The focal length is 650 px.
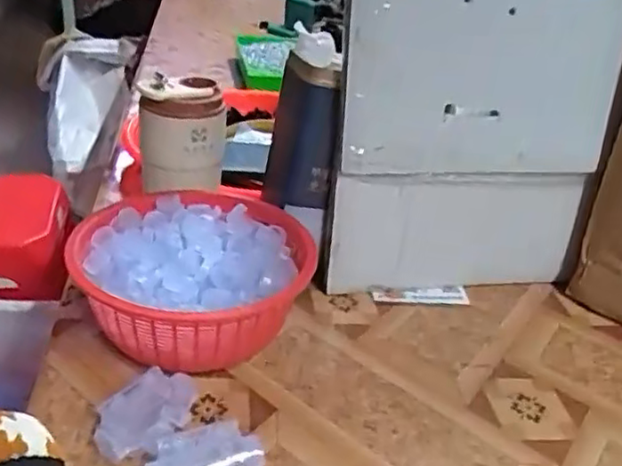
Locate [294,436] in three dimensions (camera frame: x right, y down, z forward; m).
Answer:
(-0.011, 0.140, 0.446)

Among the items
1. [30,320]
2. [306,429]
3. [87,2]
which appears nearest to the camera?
[306,429]

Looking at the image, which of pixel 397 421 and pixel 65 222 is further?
pixel 65 222

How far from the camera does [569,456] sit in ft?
1.480

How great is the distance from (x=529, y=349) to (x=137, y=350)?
1.043ft

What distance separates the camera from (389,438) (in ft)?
1.477

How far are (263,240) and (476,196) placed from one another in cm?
19.6

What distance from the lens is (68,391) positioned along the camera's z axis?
46.3 cm

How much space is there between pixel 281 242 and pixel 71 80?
172.6cm

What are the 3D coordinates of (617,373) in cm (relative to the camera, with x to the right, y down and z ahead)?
(24.9, 11.5, 52.8)

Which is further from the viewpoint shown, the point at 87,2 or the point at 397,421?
the point at 87,2

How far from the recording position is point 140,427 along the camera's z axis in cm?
40.7

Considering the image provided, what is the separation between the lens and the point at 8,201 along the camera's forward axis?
1205 millimetres

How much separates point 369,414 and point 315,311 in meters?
0.136

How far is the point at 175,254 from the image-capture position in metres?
0.519

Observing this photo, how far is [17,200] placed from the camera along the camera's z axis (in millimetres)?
1205

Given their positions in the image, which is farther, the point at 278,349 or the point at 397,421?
the point at 278,349

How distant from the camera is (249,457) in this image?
0.397 metres

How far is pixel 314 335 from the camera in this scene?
54.6 centimetres

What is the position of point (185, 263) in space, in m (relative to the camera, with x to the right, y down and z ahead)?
(-0.099, 0.024, 0.514)

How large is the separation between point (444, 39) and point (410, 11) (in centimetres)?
4.9

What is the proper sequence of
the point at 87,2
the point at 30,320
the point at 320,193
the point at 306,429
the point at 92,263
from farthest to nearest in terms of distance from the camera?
the point at 87,2, the point at 30,320, the point at 320,193, the point at 92,263, the point at 306,429

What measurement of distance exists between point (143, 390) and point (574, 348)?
1.178ft
